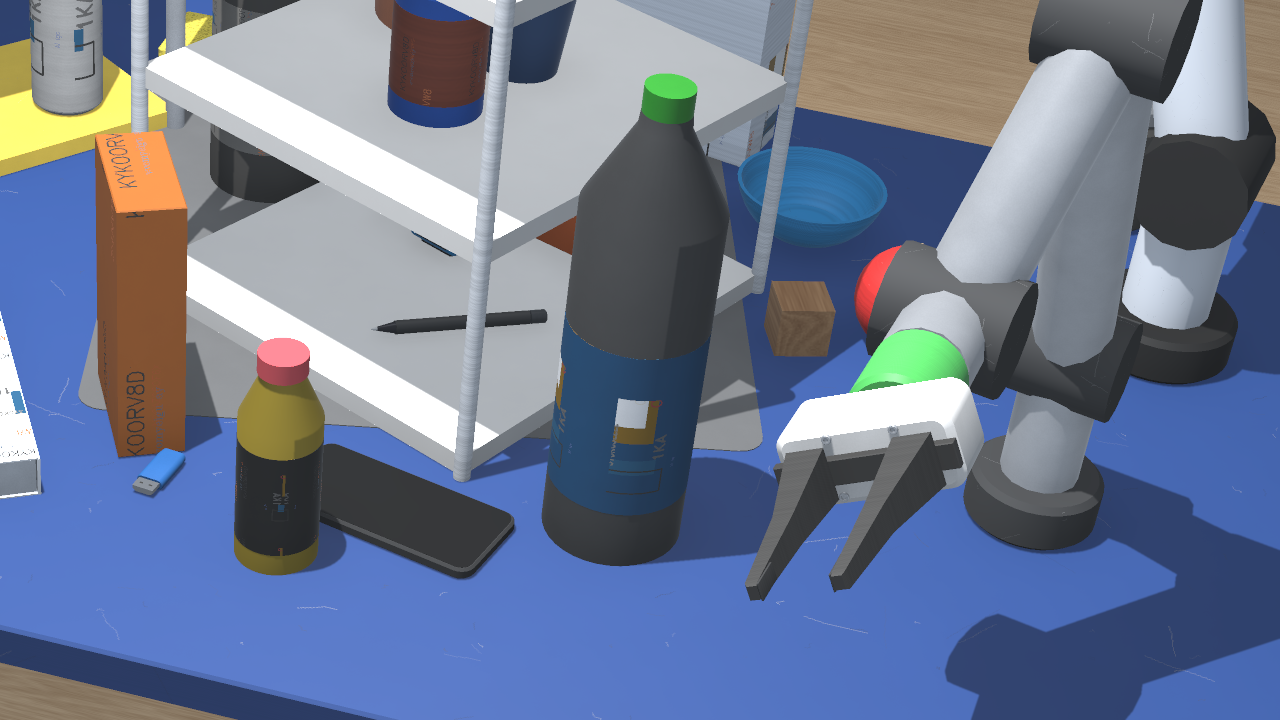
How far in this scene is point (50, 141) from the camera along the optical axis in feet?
5.901

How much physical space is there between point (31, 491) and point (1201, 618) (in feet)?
2.395

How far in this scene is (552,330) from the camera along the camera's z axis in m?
1.664

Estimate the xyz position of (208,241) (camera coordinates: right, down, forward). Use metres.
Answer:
(-0.306, -0.084, 1.707)

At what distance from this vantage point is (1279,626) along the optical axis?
1513 millimetres

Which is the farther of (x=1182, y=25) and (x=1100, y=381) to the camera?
(x=1100, y=381)

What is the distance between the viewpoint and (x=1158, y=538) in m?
1.574

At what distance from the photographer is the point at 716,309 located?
172.9cm

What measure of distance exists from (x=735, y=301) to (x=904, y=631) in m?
0.362

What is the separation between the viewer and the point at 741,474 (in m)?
1.579

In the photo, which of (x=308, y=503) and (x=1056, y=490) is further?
(x=1056, y=490)

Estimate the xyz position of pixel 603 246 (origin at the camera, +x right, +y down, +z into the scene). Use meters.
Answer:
(-0.021, -0.064, 1.367)

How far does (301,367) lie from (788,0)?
0.653m

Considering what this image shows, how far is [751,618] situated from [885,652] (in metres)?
0.083

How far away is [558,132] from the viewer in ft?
5.152

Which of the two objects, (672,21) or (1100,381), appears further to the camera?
(672,21)

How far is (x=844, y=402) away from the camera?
1170 millimetres
